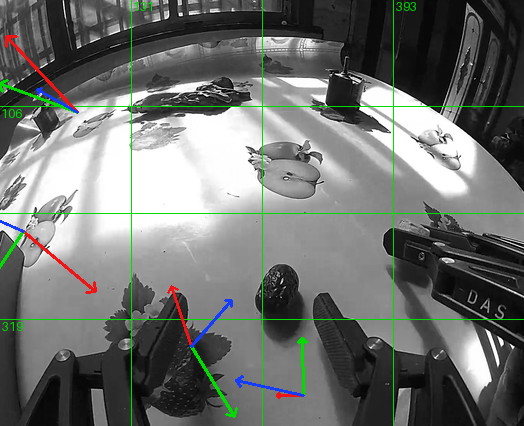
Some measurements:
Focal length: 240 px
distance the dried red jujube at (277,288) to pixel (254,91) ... 0.355 m.
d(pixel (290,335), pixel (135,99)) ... 0.477 m.
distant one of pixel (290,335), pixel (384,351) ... Pixel (290,335).
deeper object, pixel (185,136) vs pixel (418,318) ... Pixel (185,136).
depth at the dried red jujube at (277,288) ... 0.122 m.
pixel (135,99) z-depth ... 0.380 m.
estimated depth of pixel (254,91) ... 0.371 m.
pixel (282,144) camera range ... 0.251 m.
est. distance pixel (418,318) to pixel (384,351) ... 0.092 m.
